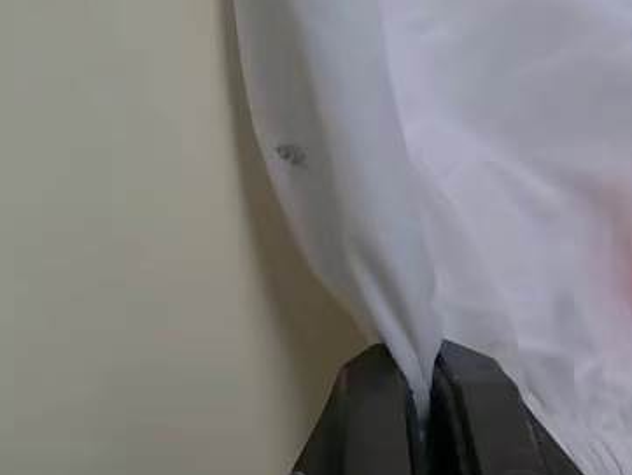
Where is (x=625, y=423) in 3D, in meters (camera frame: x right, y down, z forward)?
(0.053, 0.032, 0.113)

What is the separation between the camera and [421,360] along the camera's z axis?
0.082 meters

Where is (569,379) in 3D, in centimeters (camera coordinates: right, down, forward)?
(4.3, 2.4, 11.3)

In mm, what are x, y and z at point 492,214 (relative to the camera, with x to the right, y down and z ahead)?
(33, -4, 127)

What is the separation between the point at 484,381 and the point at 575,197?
7.0 cm

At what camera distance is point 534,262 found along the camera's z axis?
4.83 inches

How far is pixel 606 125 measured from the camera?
0.140m

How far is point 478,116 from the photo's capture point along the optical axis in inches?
5.45

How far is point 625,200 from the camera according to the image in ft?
0.431

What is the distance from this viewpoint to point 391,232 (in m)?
0.088

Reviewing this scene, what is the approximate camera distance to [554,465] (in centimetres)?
6.5

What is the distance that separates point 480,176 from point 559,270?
0.076 ft

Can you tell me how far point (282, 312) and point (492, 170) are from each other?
0.158 feet

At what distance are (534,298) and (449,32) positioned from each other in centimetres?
5.9

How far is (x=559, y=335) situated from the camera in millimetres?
115

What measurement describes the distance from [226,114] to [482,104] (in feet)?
0.167

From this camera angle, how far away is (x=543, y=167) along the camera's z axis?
135mm
